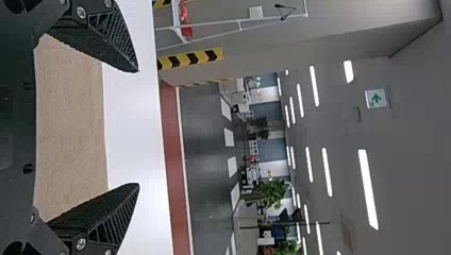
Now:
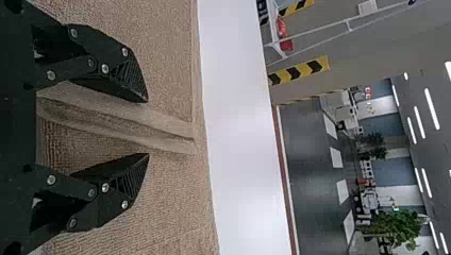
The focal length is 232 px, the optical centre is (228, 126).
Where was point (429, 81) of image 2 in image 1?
[300, 78]
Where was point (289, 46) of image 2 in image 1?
[189, 32]
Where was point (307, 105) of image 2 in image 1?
[206, 89]
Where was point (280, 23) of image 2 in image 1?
[182, 8]
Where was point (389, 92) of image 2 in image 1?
[275, 84]
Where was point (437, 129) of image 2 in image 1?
[302, 117]
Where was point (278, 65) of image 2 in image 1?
[178, 48]
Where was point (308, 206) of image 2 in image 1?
[202, 180]
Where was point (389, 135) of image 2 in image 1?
[272, 119]
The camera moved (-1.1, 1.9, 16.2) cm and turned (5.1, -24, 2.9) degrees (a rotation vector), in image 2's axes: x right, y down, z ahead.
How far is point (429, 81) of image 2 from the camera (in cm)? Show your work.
Match in image 1: (300, 78)
Lens distortion: small
Without the rotation = (300, 78) rotated by (-5.1, 24, -2.9) degrees = (426, 82)
Disparity in x = 426 - 429 = -3 px, too small to triangulate
Estimated depth ≈ 634.3 cm
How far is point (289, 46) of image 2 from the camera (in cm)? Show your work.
Match in image 1: (189, 32)
Lens distortion: small
Without the rotation = (189, 32) rotated by (-5.1, 24, -2.9) degrees = (283, 54)
Disparity in y = 54 - 46 = 8 px, too small to triangulate
Estimated depth ≈ 195.9 cm
